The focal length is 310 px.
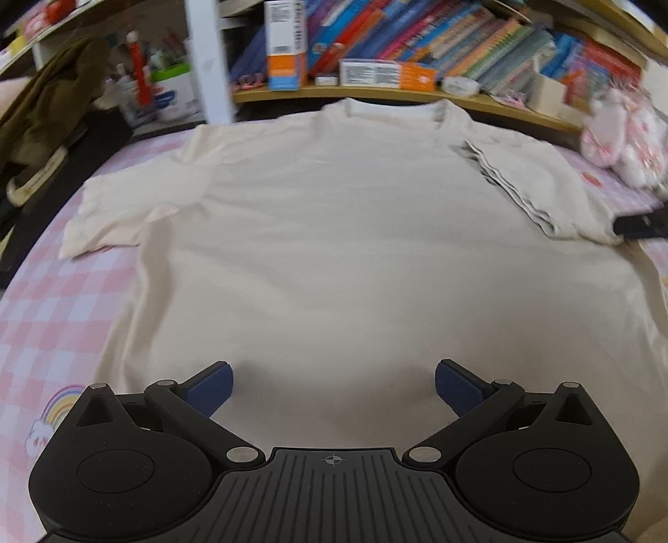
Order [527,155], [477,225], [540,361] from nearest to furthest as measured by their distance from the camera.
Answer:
[540,361], [477,225], [527,155]

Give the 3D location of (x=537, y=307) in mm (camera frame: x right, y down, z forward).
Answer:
(134, 13, 175)

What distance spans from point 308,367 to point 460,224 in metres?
0.164

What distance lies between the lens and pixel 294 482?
5.1 centimetres

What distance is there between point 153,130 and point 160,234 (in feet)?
1.266

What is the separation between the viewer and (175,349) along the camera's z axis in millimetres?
159

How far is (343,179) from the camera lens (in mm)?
275

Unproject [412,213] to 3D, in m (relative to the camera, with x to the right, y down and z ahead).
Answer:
(0.062, -0.059, 0.239)

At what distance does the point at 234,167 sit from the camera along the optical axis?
299mm

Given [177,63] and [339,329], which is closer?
[339,329]

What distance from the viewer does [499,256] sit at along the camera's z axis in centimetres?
20.7

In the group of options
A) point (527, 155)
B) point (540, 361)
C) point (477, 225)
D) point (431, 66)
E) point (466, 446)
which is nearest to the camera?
point (466, 446)

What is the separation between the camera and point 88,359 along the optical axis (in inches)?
6.02

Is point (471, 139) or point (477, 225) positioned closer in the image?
point (477, 225)

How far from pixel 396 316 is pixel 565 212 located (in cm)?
23.2

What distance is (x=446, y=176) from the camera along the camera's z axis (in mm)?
281

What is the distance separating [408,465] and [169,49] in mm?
726

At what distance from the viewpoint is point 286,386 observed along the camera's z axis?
0.147 meters

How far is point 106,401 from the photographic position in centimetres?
7.0

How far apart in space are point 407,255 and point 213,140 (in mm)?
288

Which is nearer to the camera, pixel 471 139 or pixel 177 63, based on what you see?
pixel 471 139

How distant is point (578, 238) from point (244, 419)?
0.999ft

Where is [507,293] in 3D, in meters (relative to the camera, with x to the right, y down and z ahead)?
(0.114, 0.004, 0.183)
